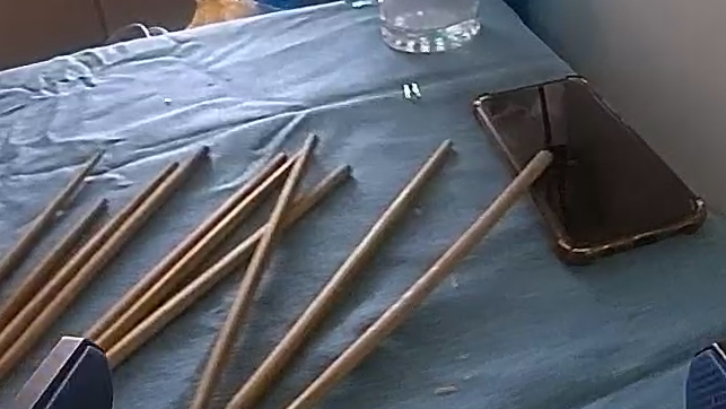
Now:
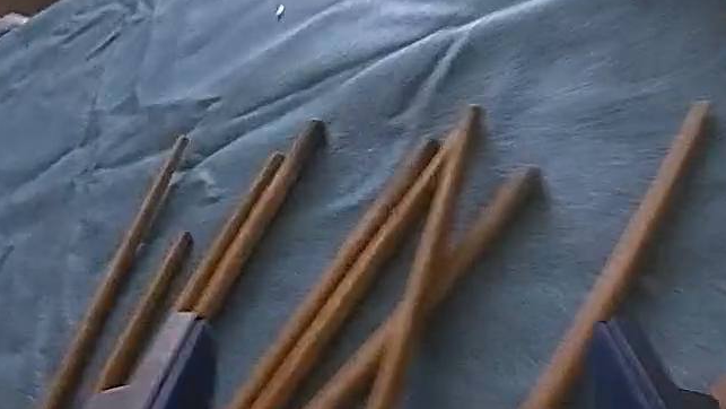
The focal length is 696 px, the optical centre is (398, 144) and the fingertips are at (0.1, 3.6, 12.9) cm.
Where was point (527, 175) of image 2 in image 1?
[343, 171]
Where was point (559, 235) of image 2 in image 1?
[363, 195]
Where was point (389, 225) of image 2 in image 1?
[257, 191]
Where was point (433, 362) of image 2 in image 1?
[287, 249]
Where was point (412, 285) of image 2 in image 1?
[276, 209]
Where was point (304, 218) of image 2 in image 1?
[194, 194]
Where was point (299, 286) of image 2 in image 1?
[192, 223]
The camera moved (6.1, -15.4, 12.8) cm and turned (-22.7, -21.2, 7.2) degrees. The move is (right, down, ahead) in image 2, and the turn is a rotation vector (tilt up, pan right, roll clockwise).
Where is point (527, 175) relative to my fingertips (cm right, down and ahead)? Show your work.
Match in image 1: (343, 171)
Lens distortion: small
Without the rotation = (343, 171) rotated by (22.7, 21.2, -7.2) degrees = (600, -134)
Parallax in y = -134 - 175 = -309 px
Pixels from centre = -134 - 144 = -278 px
Depth = (focal length · move down - pixels from centre · move ahead) / parallax = (696 · (-15.4) - (-278) · 12.8) / (-309) = (-10718.4 - (-3558.4)) / (-309) = -7160 / (-309) = 23.2 cm
Right of the camera = (x - centre x) · depth / focal length = (527 - 398) · 23.2 / 696 = 4.3 cm
Down from the camera = (y - centre y) · depth / focal length = (175 - 144) · 23.2 / 696 = 1.0 cm
Offset = (right, down, depth) - fingertips = (4.3, 1.0, 23.2) - (0.1, 3.6, 12.9) = (4.2, -2.6, 10.3) cm
Is that point where the fingertips would close? no
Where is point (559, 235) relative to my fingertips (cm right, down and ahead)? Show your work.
Match in image 1: (363, 195)
Lens distortion: small
Without the rotation = (363, 195) rotated by (22.7, 21.2, -7.2) degrees = (625, -110)
Parallax in y = -110 - 235 = -345 px
Pixels from centre = -110 - 144 = -254 px
Depth = (focal length · move down - pixels from centre · move ahead) / parallax = (696 · (-15.4) - (-254) · 12.8) / (-345) = (-10718.4 - (-3251.2)) / (-345) = -7467.2 / (-345) = 21.6 cm
Right of the camera = (x - centre x) · depth / focal length = (559 - 398) · 21.6 / 696 = 5.0 cm
Down from the camera = (y - centre y) · depth / focal length = (235 - 144) · 21.6 / 696 = 2.8 cm
Offset = (right, down, depth) - fingertips = (5.0, 2.8, 21.6) - (0.1, 3.6, 12.9) = (4.9, -0.8, 8.7) cm
Is that point where the fingertips would close? no
